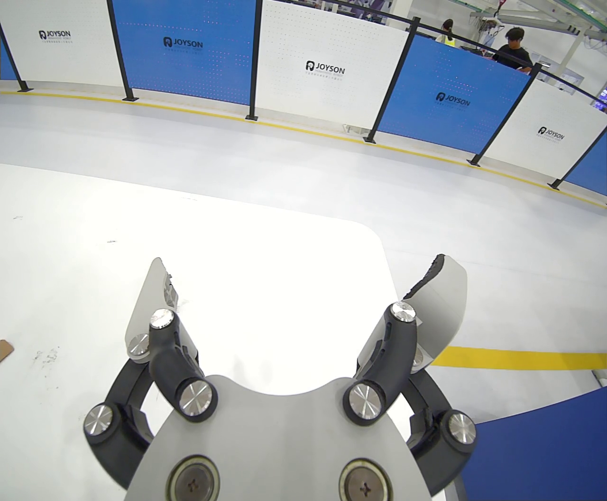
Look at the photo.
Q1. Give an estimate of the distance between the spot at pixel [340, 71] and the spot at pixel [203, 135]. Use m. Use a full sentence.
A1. The spot at pixel [203, 135] lies at a distance from the spot at pixel [340, 71] of about 1.45 m.

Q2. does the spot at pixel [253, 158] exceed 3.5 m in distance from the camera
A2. no

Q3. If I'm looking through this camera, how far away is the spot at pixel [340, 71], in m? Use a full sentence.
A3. The camera is separated from the spot at pixel [340, 71] by 2.13 m.

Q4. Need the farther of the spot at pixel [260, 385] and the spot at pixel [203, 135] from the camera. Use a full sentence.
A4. Of the spot at pixel [260, 385] and the spot at pixel [203, 135], the more distant from the viewpoint is the spot at pixel [203, 135].

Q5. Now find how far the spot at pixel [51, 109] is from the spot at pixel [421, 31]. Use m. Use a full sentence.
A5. The spot at pixel [421, 31] and the spot at pixel [51, 109] sit about 3.47 m from each other.

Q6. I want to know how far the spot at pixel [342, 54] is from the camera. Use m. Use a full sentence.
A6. The image puts the spot at pixel [342, 54] at a depth of 2.03 m.

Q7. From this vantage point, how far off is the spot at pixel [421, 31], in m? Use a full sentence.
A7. The distance between the camera and the spot at pixel [421, 31] comes out to 1.94 m.

